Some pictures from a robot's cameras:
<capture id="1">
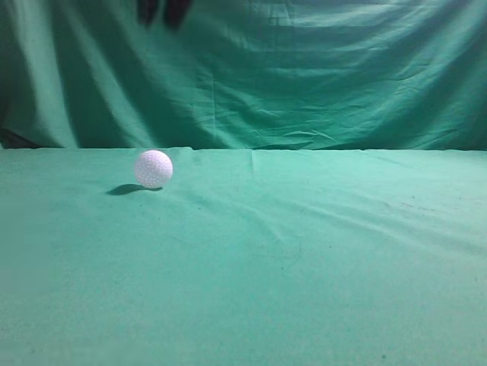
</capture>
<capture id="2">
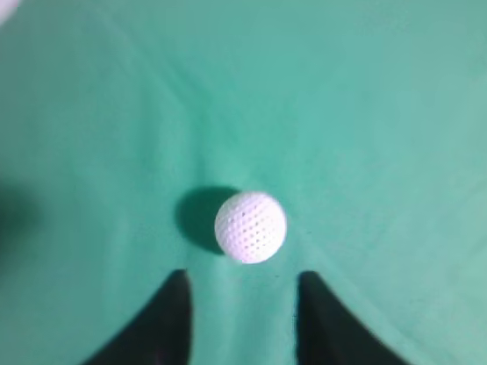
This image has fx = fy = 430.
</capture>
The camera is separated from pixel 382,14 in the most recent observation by 288 millimetres.
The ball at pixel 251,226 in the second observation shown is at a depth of 246 millimetres.
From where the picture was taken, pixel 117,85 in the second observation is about 291 millimetres away.
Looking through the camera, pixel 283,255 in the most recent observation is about 284 millimetres away.
